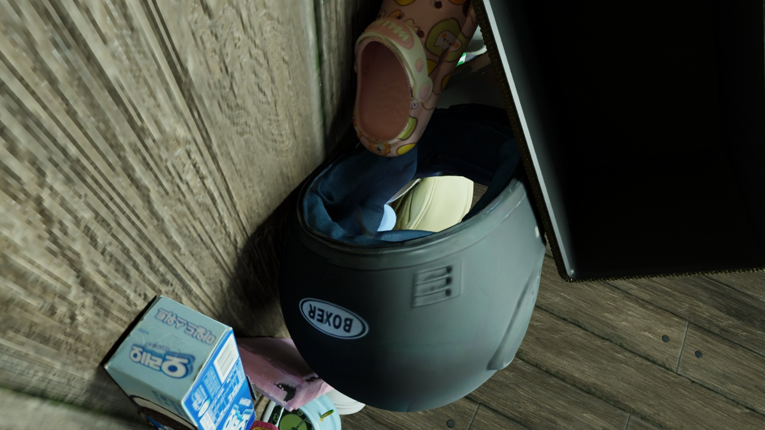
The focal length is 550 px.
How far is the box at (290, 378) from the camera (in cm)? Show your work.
Edges: (237, 338), (298, 408)
Actual size ≈ 10.2 cm
Apparent size = √((298 - 237)² + (408 - 338)²) = 93 px
Distance = focal length × actual size / apparent size = 550 × 10.2 / 93 = 60.3 cm
